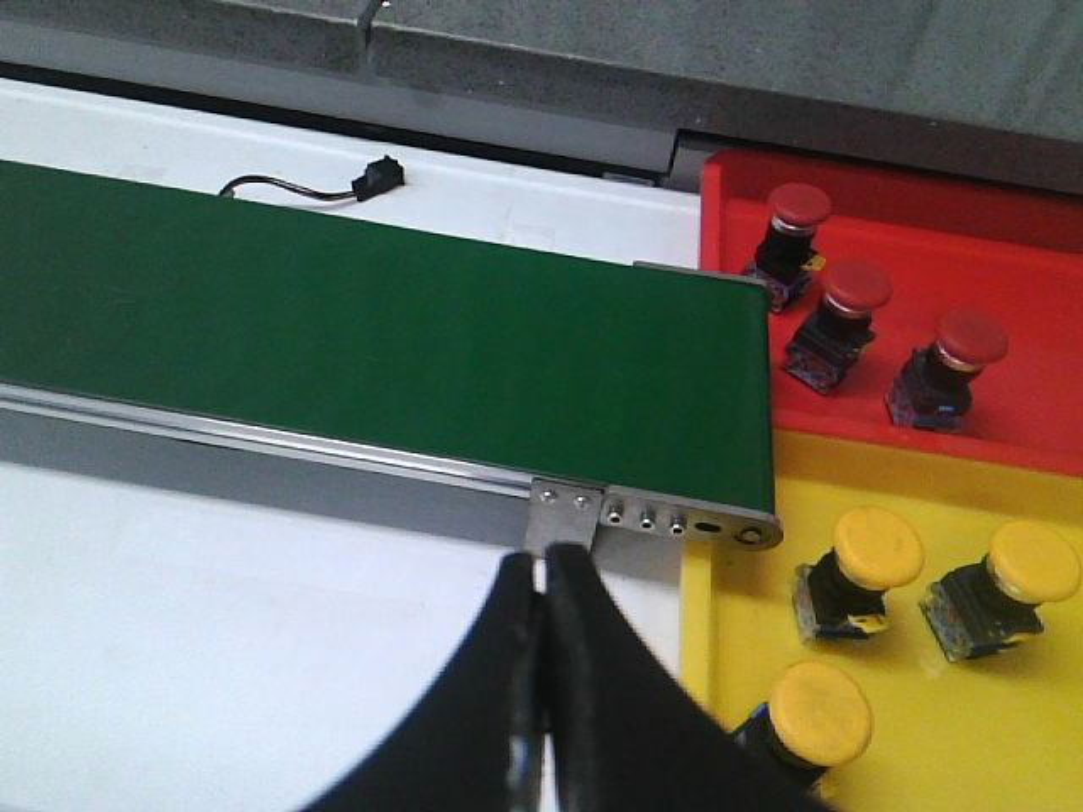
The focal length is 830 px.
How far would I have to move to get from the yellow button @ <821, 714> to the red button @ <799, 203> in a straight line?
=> 305 mm or so.
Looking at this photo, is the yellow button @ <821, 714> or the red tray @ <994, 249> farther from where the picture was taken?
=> The red tray is more distant.
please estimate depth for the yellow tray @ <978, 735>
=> Close to 384 mm.
